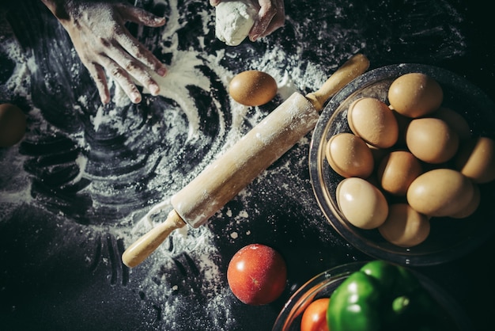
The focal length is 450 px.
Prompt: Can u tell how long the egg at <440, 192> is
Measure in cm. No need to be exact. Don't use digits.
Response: Six centimetres.

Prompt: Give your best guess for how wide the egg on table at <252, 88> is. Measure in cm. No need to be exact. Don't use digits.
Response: Four centimetres.

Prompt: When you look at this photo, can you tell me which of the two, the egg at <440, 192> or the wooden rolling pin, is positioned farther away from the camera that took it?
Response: The wooden rolling pin.

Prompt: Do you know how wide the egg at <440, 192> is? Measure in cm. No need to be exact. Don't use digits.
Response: Five centimetres.

